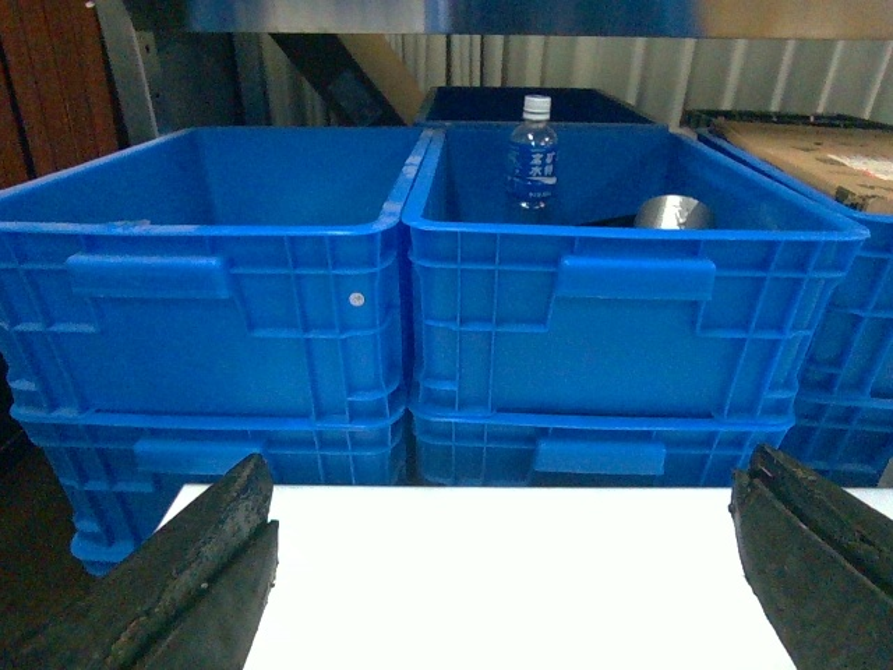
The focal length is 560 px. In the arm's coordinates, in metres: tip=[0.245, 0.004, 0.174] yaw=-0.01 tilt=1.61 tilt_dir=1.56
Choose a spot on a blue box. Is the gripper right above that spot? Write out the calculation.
Blue box: at (547, 314)
Spot straight below the gripper: below the image
Gap right in the image ~ 0.056 m
Gap up in the image ~ 0.285 m
Image right, in the arm's axes = (cos(yaw), sin(yaw)) = (cos(-0.01), sin(-0.01)) = (1.000, -0.010)
Image up, in the arm's axes = (-sin(yaw), cos(yaw)) = (0.010, 1.000)
Move = gap right * image right + gap up * image up = 0.056 * (1.000, -0.010) + 0.285 * (0.010, 1.000) = (0.059, 0.284) m
New position = tip + move = (0.245, 0.004) + (0.059, 0.284) = (0.304, 0.288) m
Distance to move = sqrt(0.059**2 + 0.284**2) = 0.290 m
Lined up (within 0.02 m)? 0.290 >= 0.02, so no
